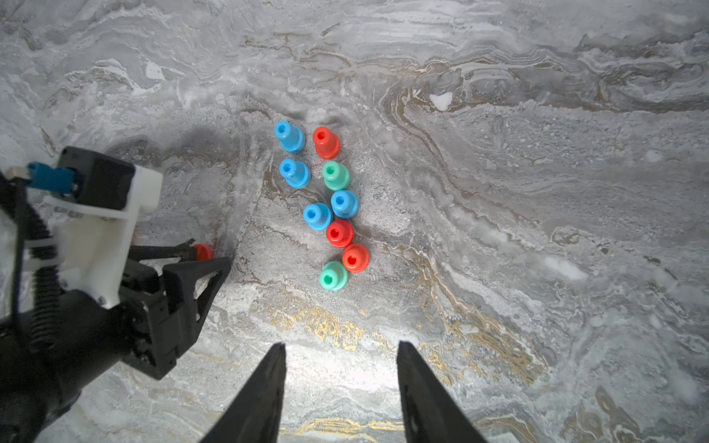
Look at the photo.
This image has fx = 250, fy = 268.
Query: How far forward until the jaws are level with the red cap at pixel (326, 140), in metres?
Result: I'd say 0.175 m.
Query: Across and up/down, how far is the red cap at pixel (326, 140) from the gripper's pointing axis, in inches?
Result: To center the red cap at pixel (326, 140) on the tool axis, the gripper moves 0.7 in left and 1.7 in up.
